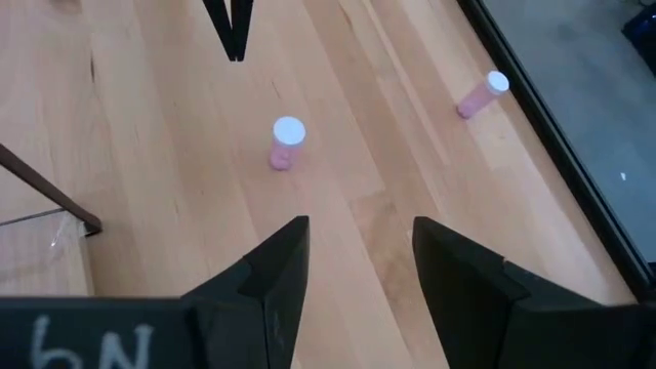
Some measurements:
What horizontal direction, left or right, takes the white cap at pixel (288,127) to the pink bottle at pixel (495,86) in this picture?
right

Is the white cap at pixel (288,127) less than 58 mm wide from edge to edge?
yes

